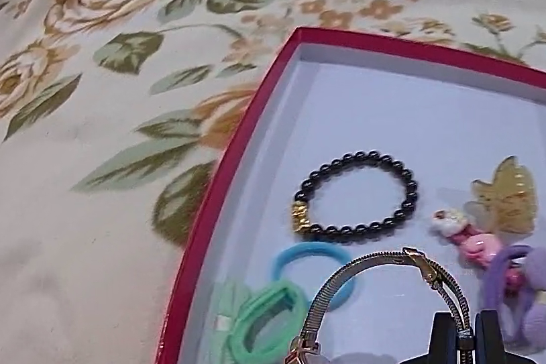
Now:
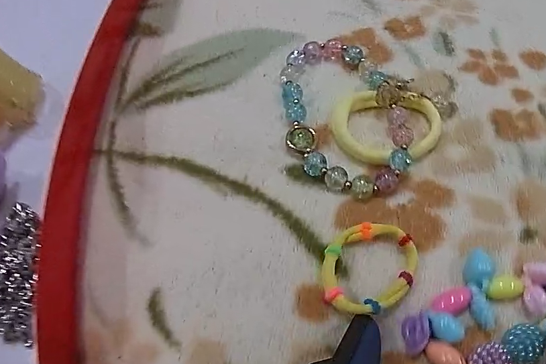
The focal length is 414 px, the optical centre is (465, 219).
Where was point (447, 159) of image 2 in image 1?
out of view
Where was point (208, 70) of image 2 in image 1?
out of view
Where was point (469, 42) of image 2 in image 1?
out of view
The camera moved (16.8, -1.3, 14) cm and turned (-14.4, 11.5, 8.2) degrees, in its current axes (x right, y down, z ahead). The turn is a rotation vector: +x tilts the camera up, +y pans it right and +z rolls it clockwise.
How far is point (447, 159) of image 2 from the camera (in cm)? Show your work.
Match in image 1: out of view, so can't triangulate
Depth by eye ~ 15.3 cm
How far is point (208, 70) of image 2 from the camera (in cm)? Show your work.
Match in image 1: out of view, so can't triangulate
Depth by eye ~ 13.5 cm
